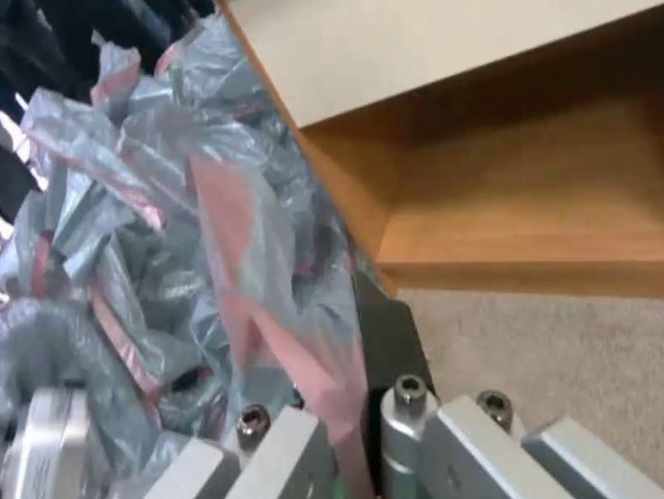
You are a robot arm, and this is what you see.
Tell me the distance between the camera and the surface at (181, 150).
A: 62.9 cm
B: 34.4 cm
C: 114.8 cm
D: 18.9 cm
Answer: A
Tell me the distance between the camera and the surface at (135, 377).
A: 291.7 cm
B: 613.3 cm
C: 138.8 cm
D: 66.0 cm
Answer: D
Tell me the distance between the camera and the surface at (66, 167).
A: 130.7 cm
B: 79.8 cm
C: 213.8 cm
D: 350.0 cm
Answer: B
Tell me the distance between the camera and the surface at (360, 30).
A: 65.1 cm
B: 12.6 cm
C: 37.6 cm
D: 21.8 cm
Answer: C
Tell me the distance between the camera and the surface at (101, 99).
A: 99.4 cm
B: 20.9 cm
C: 35.1 cm
D: 59.1 cm
Answer: A
Tell me the distance between the camera and the surface at (5, 158).
A: 338.6 cm
B: 640.6 cm
C: 1211.9 cm
D: 179.0 cm
Answer: D
